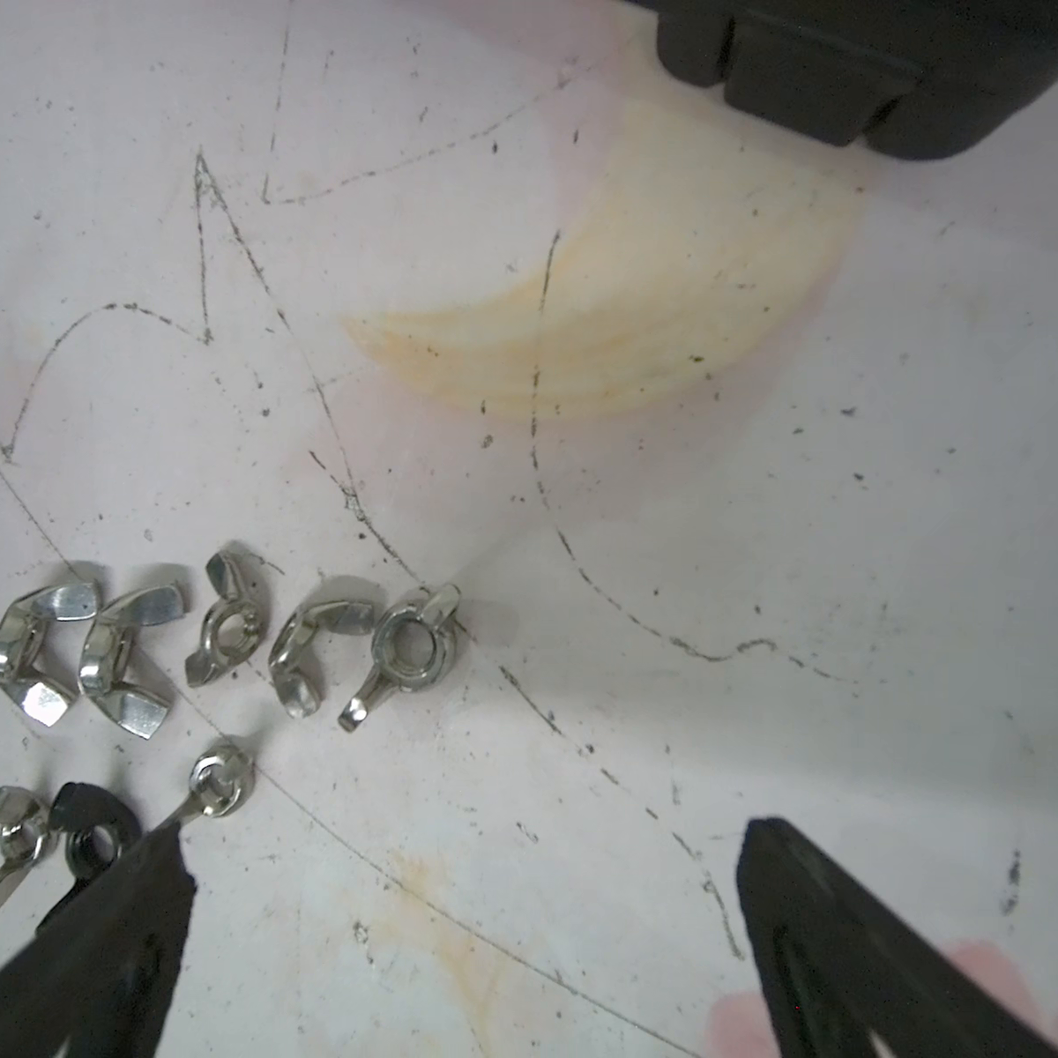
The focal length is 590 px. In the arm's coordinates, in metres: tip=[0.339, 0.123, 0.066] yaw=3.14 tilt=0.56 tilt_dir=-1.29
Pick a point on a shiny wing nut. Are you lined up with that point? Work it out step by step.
Shiny wing nut: at (32, 689)
Spot straight below the gripper: (501, 755)
Offset right in the image ≈ -0.128 m
Offset up in the image ≈ 0.011 m
Image right, in the arm's axes = (cos(yaw), sin(yaw)) = (cos(3.14), sin(3.14)) = (-1.000, 0.002)
Image up, in the arm's axes = (-sin(yaw), cos(yaw)) = (-0.002, -1.000)
Move = offset right × image right + offset up × image up = -0.128 × (-1.000, 0.002) + 0.011 × (-0.002, -1.000) = (0.128, -0.011) m
Target = tip + move = (0.339, 0.123) + (0.128, -0.011) = (0.467, 0.112) m
Distance to move = √(0.128² + (-0.011)²) = 0.128 m
Lined up (within 0.02 m)? 0.128 ≥ 0.02, so no
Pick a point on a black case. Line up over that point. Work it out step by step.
Black case: at (913, 75)
Spot straight below the gripper: (501, 755)
Offset right in the image ≈ 0.078 m
Offset up in the image ≈ 0.124 m
Image right, in the arm's axes = (cos(yaw), sin(yaw)) = (cos(3.14), sin(3.14)) = (-1.000, 0.002)
Image up, in the arm's axes = (-sin(yaw), cos(yaw)) = (-0.002, -1.000)
Move = offset right × image right + offset up × image up = 0.078 × (-1.000, 0.002) + 0.124 × (-0.002, -1.000) = (-0.078, -0.124) m
Target = tip + move = (0.339, 0.123) + (-0.078, -0.124) = (0.261, -0.001) m
Distance to move = √((-0.078)² + (-0.124)²) = 0.146 m
Lined up before the move (within 0.02 m)? 0.146 ≥ 0.02, so no
